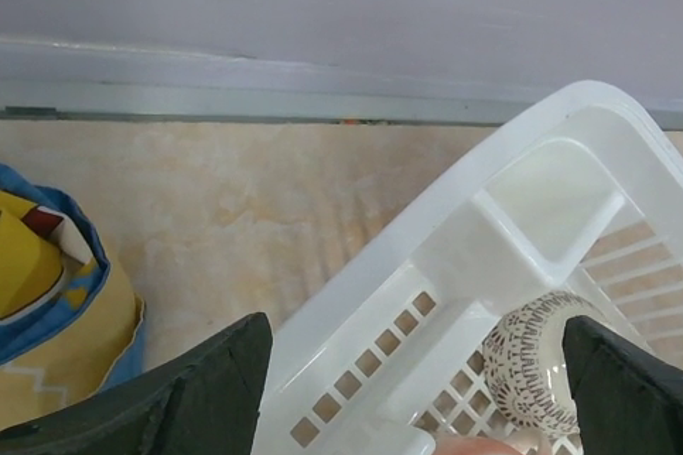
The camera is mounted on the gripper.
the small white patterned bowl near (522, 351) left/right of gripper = Right.
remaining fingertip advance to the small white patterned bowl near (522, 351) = 4.6 in.
